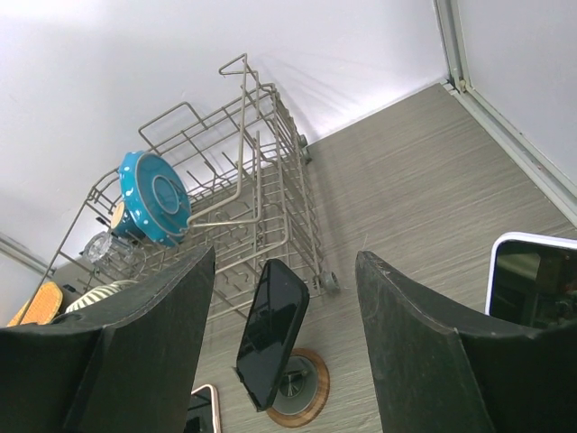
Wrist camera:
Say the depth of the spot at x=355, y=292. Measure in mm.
488
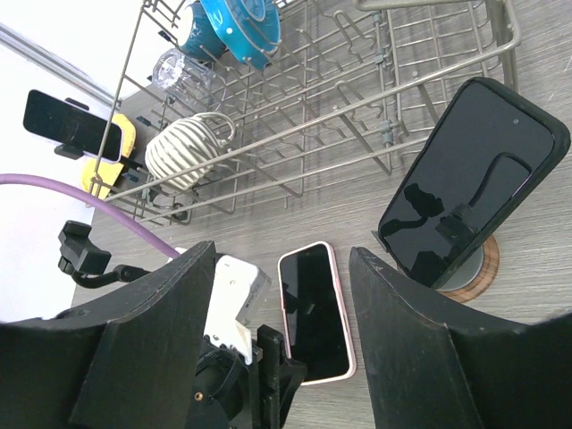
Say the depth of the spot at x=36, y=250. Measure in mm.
740
